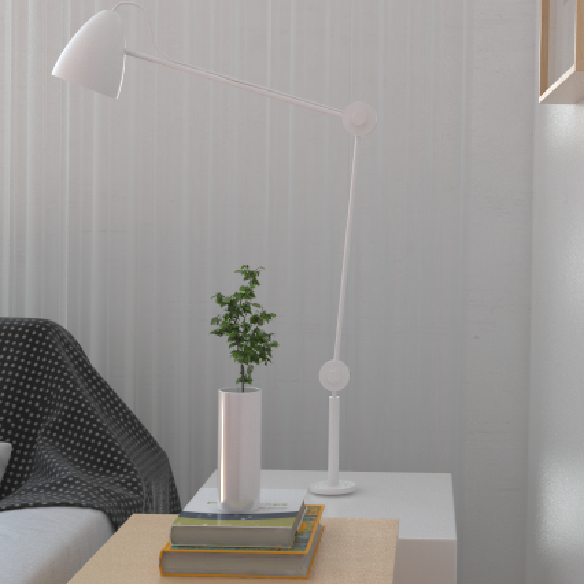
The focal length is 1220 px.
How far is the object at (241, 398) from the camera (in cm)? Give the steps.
Edges: (239, 267), (253, 507)
Physical span ≈ 28.1 cm
Span in the image = √((253 − 239)² + (507 − 267)²) = 240 px
Depth = focal length × physical span / span in the image = 1220 × 28.1 / 240 = 142.8 cm
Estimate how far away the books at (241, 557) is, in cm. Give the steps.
Edges: (165, 545), (317, 544)
Physical span ≈ 18.0 cm
Span in the image = √((317 − 165)² + (545 − 544)²) = 152 px
Depth = focal length × physical span / span in the image = 1220 × 18.0 / 152 = 144.5 cm
